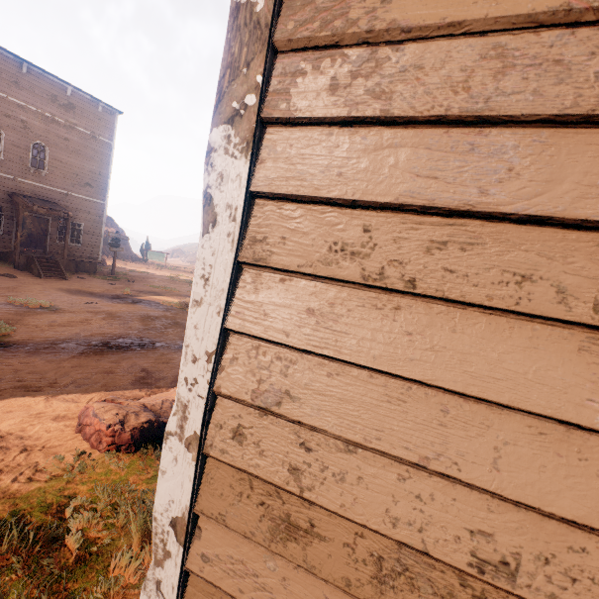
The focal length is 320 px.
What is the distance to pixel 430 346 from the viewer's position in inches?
31.4

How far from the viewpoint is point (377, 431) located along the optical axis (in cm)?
84

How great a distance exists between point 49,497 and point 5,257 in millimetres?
20932

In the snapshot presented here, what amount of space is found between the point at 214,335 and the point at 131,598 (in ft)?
9.29

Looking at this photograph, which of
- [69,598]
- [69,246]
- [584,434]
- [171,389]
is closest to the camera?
[584,434]

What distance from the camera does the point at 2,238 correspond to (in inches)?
691

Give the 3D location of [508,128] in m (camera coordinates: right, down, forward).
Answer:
(0.48, -0.39, 0.75)

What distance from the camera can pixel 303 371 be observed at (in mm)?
924

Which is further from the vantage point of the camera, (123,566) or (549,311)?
(123,566)

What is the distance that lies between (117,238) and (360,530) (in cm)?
2622

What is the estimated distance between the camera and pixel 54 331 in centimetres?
852

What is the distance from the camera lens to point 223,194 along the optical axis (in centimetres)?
98

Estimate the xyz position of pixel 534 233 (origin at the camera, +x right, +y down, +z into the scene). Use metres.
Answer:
(0.53, -0.15, 0.73)

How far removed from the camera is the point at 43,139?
18262 mm

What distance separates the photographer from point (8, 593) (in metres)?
2.25

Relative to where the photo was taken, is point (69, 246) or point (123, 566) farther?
point (69, 246)

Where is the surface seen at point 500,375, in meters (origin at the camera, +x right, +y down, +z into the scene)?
(0.47, 0.18, 0.74)

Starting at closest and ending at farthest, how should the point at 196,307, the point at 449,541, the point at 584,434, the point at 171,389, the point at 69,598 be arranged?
the point at 584,434
the point at 449,541
the point at 196,307
the point at 69,598
the point at 171,389

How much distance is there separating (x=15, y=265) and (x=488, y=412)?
73.9 feet

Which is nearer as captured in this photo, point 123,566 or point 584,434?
point 584,434

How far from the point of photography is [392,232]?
83cm

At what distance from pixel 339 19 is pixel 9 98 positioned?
24.3m

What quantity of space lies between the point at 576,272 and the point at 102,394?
6526 millimetres
